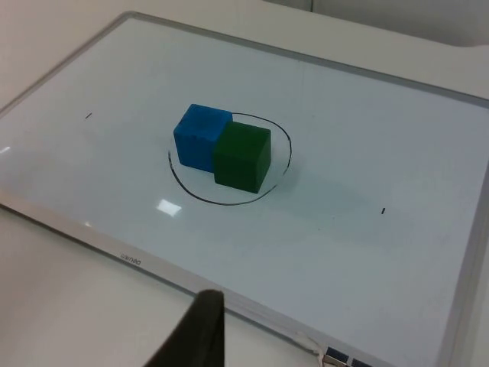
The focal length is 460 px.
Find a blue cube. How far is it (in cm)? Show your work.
Location: (197, 131)
Edge pixels: (188, 166), (209, 107)
Span in pixels = sqrt((209 - 188)^2 + (166 - 107)^2) = 63 px
Physical span ≈ 6.9 cm
Depth = focal length * physical span / span in pixels = 460 * 6.9 / 63 = 50.4 cm
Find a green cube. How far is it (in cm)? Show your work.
Location: (241, 157)
Edge pixels: (234, 187), (249, 125)
Span in pixels = sqrt((249 - 234)^2 + (187 - 125)^2) = 64 px
Physical span ≈ 6.8 cm
Depth = focal length * physical span / span in pixels = 460 * 6.8 / 64 = 48.9 cm
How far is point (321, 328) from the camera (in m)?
0.397
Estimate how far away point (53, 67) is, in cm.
67.4
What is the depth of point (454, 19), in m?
0.690
